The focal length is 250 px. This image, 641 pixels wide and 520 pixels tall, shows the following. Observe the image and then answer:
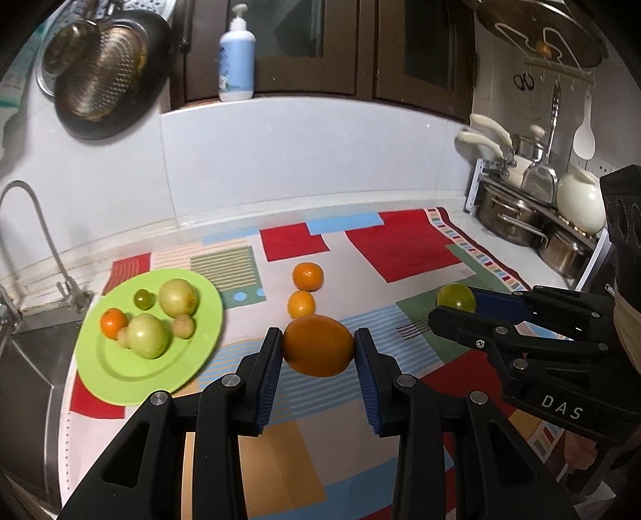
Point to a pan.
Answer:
[108,75]

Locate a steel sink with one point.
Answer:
(27, 360)

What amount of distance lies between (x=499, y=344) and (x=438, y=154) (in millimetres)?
545

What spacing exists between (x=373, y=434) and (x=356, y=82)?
57.5 centimetres

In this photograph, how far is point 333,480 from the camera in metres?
0.135

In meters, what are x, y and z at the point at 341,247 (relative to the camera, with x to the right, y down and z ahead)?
(0.035, -0.021, 0.418)

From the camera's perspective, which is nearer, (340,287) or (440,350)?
(440,350)

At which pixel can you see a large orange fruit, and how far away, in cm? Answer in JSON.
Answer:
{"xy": [318, 345], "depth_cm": 10.3}

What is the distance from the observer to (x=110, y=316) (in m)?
0.212

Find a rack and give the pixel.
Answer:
(544, 208)

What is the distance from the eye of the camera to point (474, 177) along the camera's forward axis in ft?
1.780

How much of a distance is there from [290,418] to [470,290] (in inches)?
6.93

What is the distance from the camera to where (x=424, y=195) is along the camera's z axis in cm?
54.5

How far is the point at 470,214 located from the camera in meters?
0.607

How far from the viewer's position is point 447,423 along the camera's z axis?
0.192ft

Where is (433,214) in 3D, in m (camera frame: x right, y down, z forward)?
(0.261, -0.106, 0.524)

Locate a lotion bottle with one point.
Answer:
[237, 59]

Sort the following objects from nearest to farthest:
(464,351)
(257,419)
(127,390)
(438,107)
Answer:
(257,419)
(127,390)
(464,351)
(438,107)

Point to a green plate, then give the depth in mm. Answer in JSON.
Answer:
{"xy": [200, 352], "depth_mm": 214}

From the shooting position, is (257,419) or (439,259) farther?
(439,259)

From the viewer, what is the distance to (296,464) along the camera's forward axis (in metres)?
0.146

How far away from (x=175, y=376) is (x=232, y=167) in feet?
1.058

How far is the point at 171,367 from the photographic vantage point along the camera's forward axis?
200 mm
